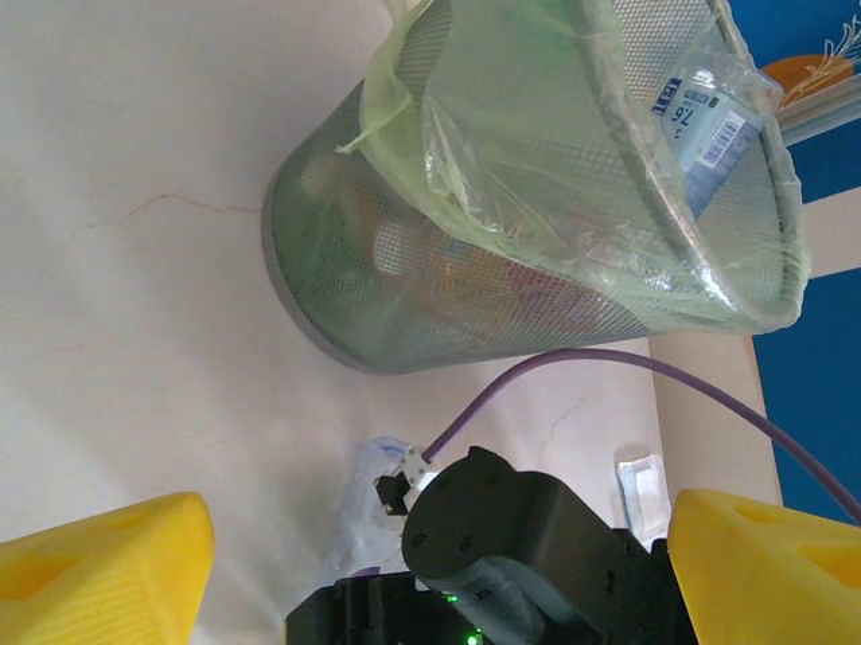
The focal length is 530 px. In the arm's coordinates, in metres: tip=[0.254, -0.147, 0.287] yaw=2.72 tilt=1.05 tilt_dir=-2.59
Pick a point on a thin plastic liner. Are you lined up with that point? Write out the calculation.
Thin plastic liner: at (530, 148)
Going straight down, the gripper lands at: (79, 518)
Offset right in the image ≈ 0.071 m
Offset up in the image ≈ 0.132 m
Image right, in the arm's axes = (cos(yaw), sin(yaw)) = (cos(2.72), sin(2.72)) = (-0.912, 0.409)
Image up, in the arm's axes = (-sin(yaw), cos(yaw)) = (-0.409, -0.912)
Move = offset right × image right + offset up × image up = 0.071 × (-0.912, 0.409) + 0.132 × (-0.409, -0.912) = (-0.119, -0.091) m
Goal = tip + move = (0.254, -0.147) + (-0.119, -0.091) = (0.135, -0.238) m
Length of the move = √((-0.119)² + (-0.091)²) = 0.150 m
Lined up (within 0.02 m)? 0.150 ≥ 0.02, so no
